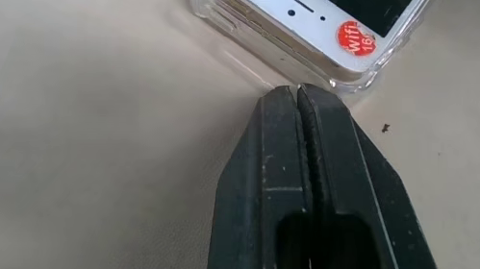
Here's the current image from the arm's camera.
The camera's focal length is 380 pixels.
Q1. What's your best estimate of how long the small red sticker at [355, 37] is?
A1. roughly 11 mm

